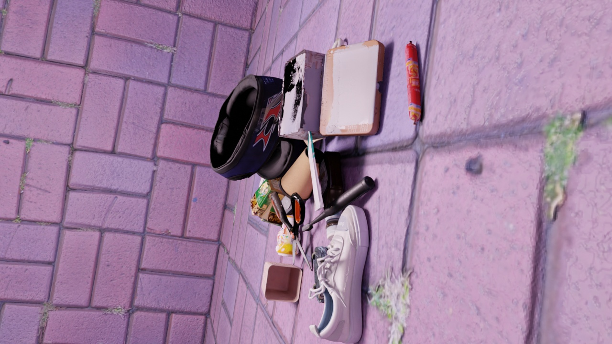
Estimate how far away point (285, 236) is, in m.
1.15
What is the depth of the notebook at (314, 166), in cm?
93.0
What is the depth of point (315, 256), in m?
0.91
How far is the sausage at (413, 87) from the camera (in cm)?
68.8
